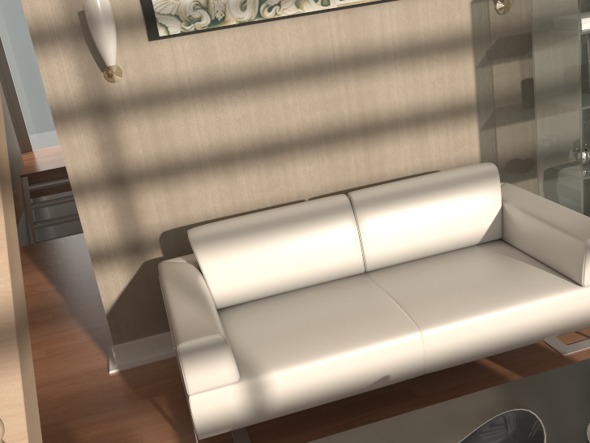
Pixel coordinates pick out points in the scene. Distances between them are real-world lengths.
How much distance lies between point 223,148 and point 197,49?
47 centimetres

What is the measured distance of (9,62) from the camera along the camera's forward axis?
9.51 m

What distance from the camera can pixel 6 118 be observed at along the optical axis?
27.7 ft

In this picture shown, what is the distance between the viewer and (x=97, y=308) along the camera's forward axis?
433cm

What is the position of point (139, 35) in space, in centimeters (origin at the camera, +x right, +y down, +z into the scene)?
(-68, -81, 319)

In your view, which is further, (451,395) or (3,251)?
(451,395)

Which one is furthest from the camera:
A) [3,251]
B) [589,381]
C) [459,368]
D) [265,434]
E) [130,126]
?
[130,126]

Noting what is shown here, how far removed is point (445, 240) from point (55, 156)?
705 cm

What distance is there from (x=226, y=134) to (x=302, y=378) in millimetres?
1322

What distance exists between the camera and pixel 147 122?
3300 millimetres

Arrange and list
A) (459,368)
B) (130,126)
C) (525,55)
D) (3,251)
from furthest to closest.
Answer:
(525,55), (130,126), (459,368), (3,251)

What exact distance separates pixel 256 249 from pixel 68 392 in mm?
1188

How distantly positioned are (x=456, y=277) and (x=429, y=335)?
0.43 m

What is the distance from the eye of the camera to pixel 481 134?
12.3 ft

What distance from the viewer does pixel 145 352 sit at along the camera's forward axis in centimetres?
359

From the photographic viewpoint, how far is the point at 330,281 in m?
3.19

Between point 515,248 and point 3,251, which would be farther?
point 515,248

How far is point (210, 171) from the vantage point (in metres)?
3.43

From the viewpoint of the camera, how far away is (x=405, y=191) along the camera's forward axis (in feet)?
10.6

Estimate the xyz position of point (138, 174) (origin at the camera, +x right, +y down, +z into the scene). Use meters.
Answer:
(-0.72, -0.22, 3.35)

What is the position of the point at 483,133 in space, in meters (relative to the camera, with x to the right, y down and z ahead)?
(0.98, -0.46, 3.74)

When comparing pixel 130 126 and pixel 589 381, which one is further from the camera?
pixel 130 126

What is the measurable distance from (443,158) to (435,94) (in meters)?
0.34
